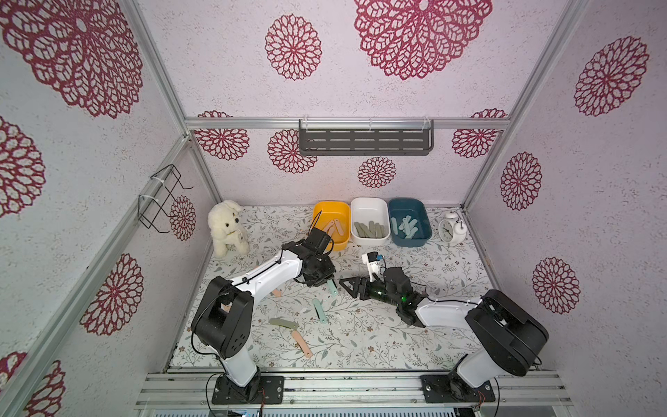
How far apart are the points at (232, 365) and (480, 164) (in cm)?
116.7
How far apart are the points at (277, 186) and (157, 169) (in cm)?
47.6
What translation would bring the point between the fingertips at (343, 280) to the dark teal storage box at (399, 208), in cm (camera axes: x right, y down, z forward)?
27.2, -26.6, 33.4
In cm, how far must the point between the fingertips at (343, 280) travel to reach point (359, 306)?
14.2
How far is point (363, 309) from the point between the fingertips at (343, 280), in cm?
15.0
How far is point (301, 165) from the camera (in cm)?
110.9
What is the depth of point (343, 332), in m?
0.866
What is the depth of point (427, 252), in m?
1.076
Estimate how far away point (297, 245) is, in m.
0.675
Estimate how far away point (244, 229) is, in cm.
114.0
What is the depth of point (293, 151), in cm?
105.9
